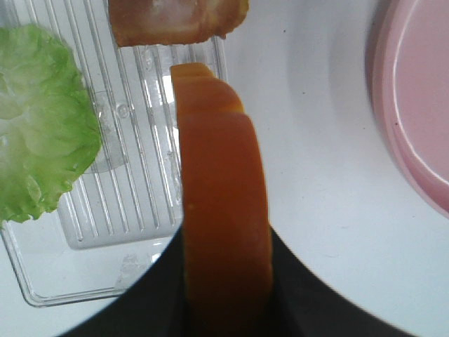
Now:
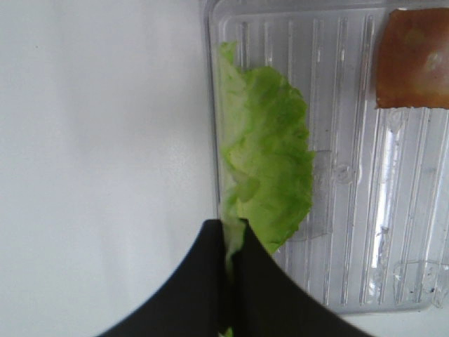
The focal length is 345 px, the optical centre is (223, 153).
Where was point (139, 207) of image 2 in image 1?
out of view
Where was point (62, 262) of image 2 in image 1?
out of view
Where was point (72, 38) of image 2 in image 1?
out of view
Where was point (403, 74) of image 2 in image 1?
[130, 19]
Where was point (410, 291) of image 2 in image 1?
hidden
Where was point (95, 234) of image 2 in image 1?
out of view
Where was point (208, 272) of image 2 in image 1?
on the gripper
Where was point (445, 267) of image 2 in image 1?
hidden
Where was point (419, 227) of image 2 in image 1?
hidden
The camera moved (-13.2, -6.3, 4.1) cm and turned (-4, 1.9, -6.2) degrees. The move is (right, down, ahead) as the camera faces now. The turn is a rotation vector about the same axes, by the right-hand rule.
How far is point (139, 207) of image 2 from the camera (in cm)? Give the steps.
In image 1: out of view, so can't triangulate
Estimated depth: about 18.4 cm
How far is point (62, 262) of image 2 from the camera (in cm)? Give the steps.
In image 1: out of view, so can't triangulate
Estimated depth: about 19.4 cm
